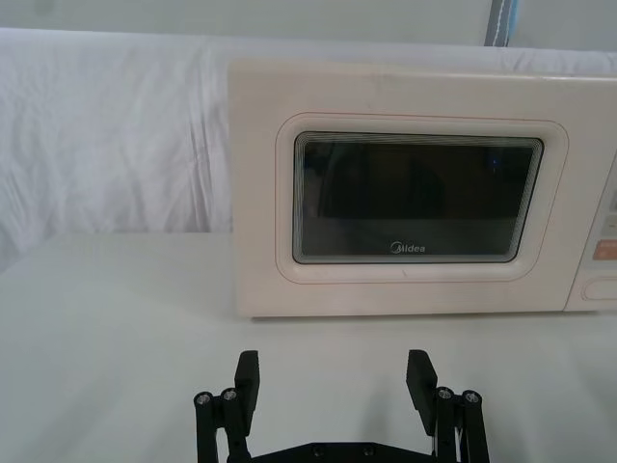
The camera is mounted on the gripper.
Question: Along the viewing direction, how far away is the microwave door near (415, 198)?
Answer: 0.361 m

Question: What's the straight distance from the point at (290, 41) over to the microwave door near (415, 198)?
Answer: 0.397 m

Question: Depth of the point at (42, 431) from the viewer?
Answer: 0.286 m

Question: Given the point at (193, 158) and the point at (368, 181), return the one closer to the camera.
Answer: the point at (368, 181)

